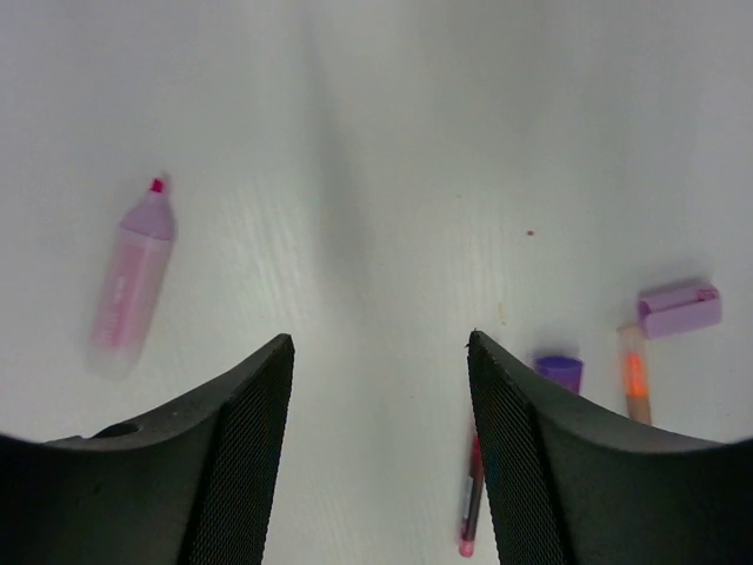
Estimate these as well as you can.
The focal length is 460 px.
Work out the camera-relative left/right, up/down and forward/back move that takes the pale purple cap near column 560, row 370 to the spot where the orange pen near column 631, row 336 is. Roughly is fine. 4 cm to the right, 2 cm up, 1 cm forward
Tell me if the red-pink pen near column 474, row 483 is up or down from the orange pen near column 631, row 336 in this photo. down
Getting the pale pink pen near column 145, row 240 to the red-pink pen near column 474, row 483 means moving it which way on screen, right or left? right
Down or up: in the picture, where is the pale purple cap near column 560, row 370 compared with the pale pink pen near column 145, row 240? down
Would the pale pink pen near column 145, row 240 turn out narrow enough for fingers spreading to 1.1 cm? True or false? false
